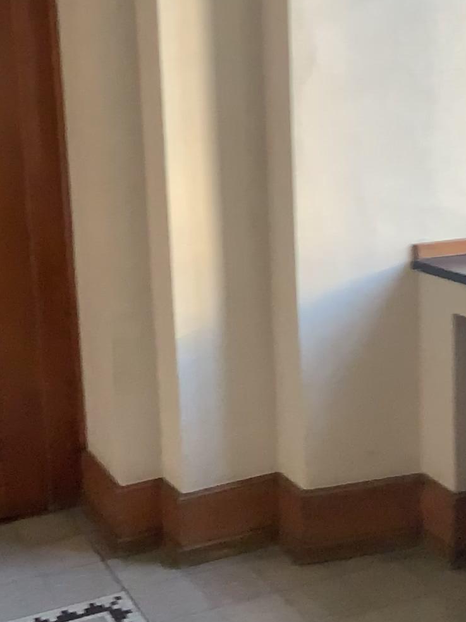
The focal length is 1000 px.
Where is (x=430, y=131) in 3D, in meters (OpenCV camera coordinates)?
(0.60, -0.54, 3.05)

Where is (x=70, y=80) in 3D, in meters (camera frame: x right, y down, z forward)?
(-0.50, -0.71, 3.01)

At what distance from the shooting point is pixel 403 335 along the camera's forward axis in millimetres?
3162

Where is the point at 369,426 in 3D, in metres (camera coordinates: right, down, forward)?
(0.42, 0.35, 3.22)

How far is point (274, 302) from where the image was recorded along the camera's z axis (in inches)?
121

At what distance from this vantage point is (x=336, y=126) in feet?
9.69

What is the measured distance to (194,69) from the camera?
2919mm

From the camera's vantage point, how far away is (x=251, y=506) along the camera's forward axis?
3.24 metres

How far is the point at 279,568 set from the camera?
123 inches

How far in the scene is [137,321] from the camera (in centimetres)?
316

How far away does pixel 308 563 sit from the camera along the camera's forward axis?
3.16m

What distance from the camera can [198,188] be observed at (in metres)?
3.01

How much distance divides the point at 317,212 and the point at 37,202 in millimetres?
958
